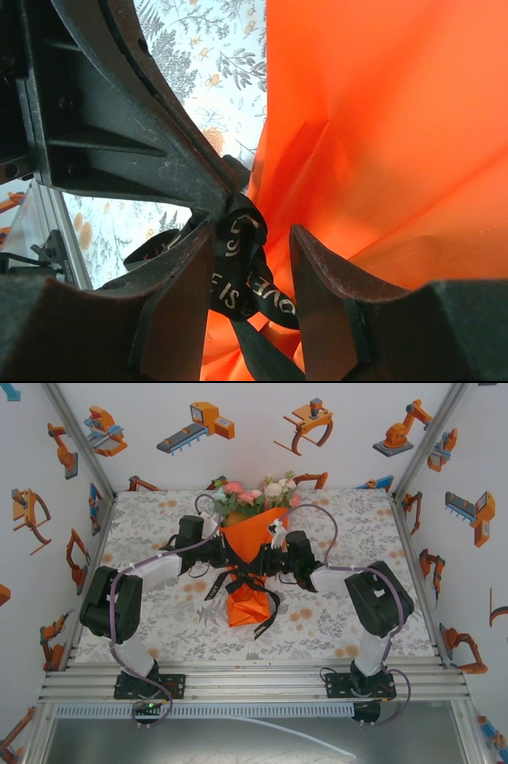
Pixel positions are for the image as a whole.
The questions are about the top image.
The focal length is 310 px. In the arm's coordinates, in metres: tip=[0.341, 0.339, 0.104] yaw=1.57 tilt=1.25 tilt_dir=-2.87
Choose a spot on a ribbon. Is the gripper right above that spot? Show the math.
Ribbon: pixel (239, 266)
Where the gripper would land: (311, 240)
Offset right in the picture ≈ -0.016 m
Offset up in the picture ≈ -0.017 m
Picture right, in the arm's axes = (cos(yaw), sin(yaw)) = (cos(1.57), sin(1.57)) = (0.001, 1.000)
Picture up, in the arm's axes = (-sin(yaw), cos(yaw)) = (-1.000, 0.001)
Move = offset right · picture right + offset up · picture up = -0.016 · (0.001, 1.000) + (-0.017) · (-1.000, 0.001) = (0.017, -0.016) m
New position = tip + move = (0.341, 0.339) + (0.017, -0.016) = (0.358, 0.323) m
Distance to move = √(0.017² + (-0.016)²) = 0.023 m
Lined up (within 0.02 m)? 0.023 ≥ 0.02, so no
